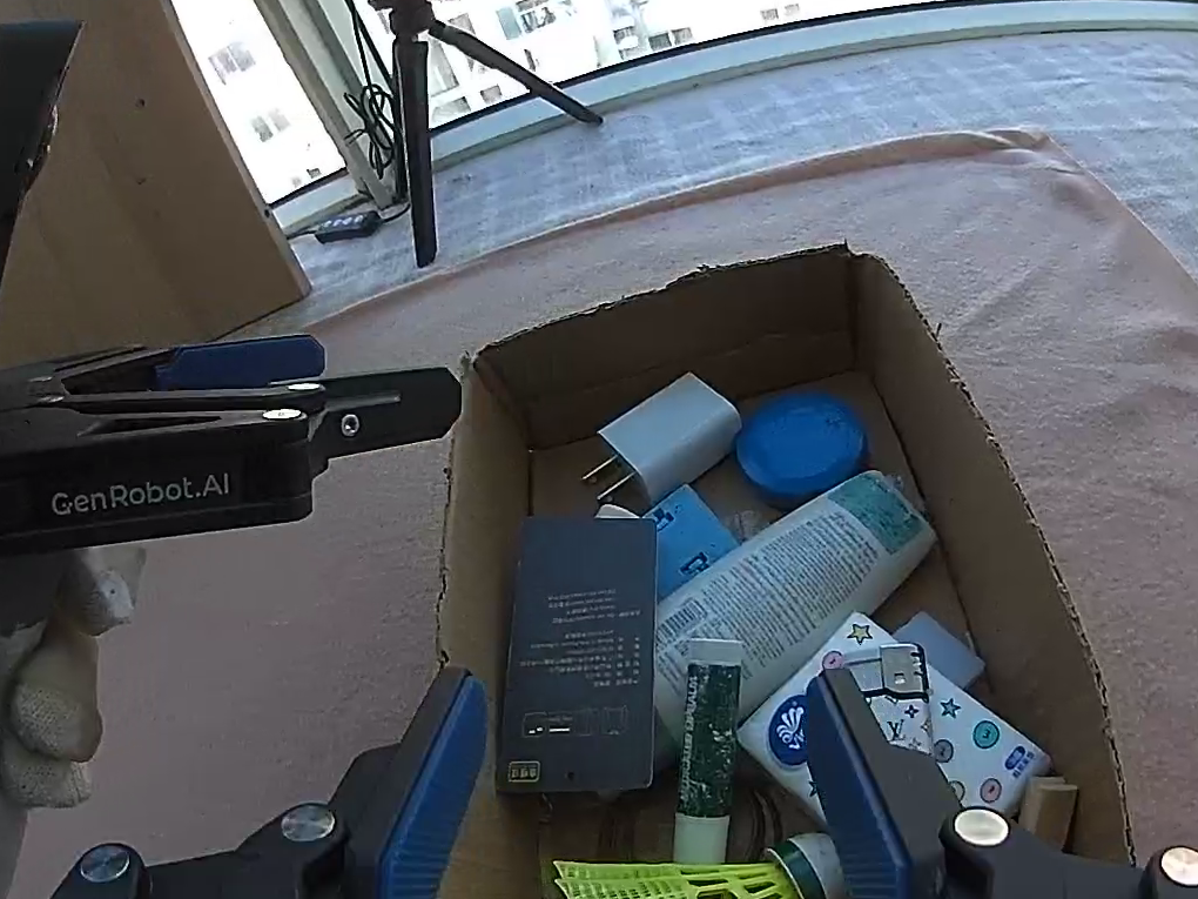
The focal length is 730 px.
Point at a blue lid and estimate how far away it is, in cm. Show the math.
Location: (803, 442)
Endpoints: (744, 473), (857, 417)
Apparent span = sqrt((857 - 744)^2 + (473 - 417)^2) = 126 px
Real span ≈ 4.9 cm
Depth = focal length * real span / apparent span = 730 * 4.9 / 126 = 28.4 cm
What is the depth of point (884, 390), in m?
0.281
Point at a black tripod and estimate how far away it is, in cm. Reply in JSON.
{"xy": [412, 18], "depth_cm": 40.2}
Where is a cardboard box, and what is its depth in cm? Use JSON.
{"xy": [803, 320], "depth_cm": 28.7}
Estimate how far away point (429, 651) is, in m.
0.286
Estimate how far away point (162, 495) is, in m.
0.107
